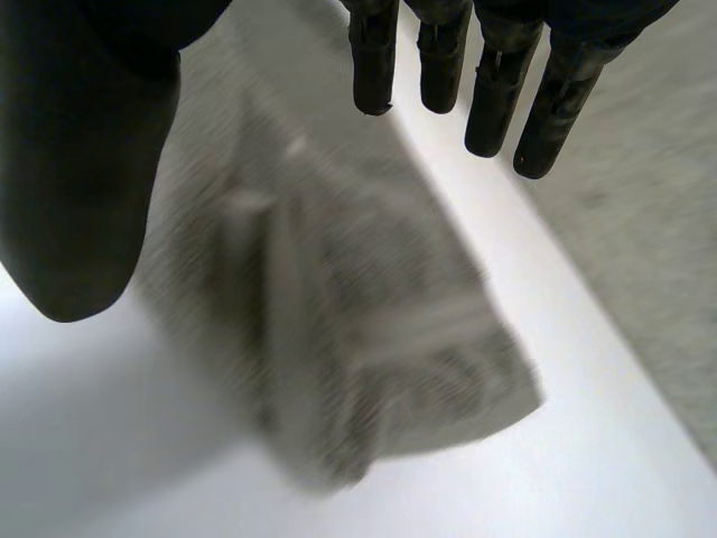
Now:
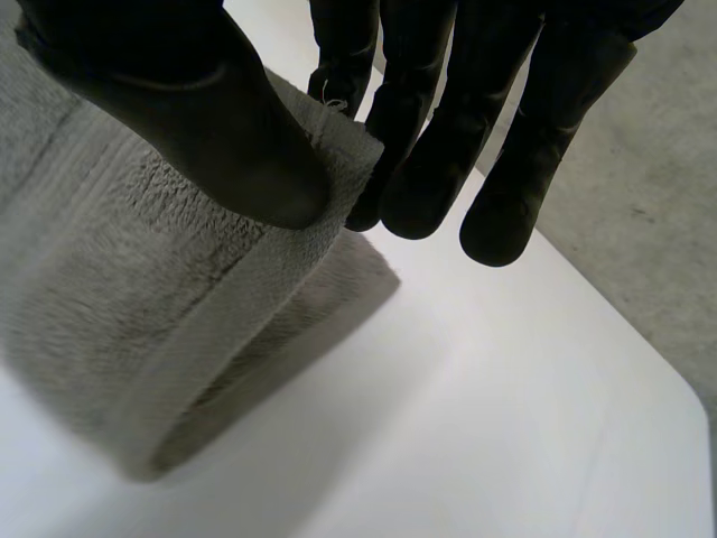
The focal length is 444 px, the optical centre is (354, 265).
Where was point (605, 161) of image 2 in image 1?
[706, 255]
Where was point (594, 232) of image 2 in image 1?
[674, 324]
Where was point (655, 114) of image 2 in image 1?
out of view
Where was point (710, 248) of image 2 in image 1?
out of view
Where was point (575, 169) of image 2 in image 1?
[669, 255]
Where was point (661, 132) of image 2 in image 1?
out of view
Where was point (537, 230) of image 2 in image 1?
[609, 307]
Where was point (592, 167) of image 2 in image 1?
[689, 257]
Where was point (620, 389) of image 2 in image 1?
[689, 513]
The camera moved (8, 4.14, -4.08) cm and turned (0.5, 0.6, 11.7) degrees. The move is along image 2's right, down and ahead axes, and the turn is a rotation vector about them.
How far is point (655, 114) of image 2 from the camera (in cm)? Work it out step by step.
Match in image 1: out of view, so can't triangulate
Depth by eye ≈ 52.4 cm
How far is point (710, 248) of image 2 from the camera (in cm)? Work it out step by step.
Match in image 1: out of view, so can't triangulate
Depth by eye ≈ 52.7 cm
